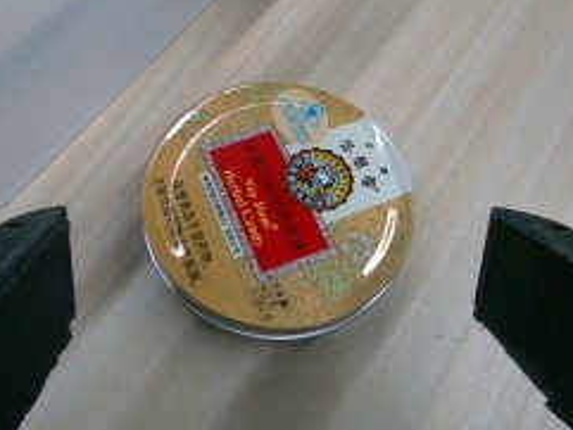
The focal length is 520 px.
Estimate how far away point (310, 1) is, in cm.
19.2
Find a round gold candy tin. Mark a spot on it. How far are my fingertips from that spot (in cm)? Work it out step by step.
Where the fingertips would meet: at (274, 236), depth: about 11.4 cm
Round gold candy tin: at (276, 188), depth: about 13.4 cm
Forward = object depth - fingertip depth = 13.4 - 11.4 = 2.0 cm
Right of the fingertips: about 0.2 cm
Down from the fingertips: about -1.1 cm
Distance = sqrt(forward^2 + right^2 + down^2) = sqrt(2.0^2 + 0.2^2 + (-1.1)^2) = 2.3 cm
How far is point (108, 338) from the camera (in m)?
0.14
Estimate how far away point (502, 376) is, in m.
0.14
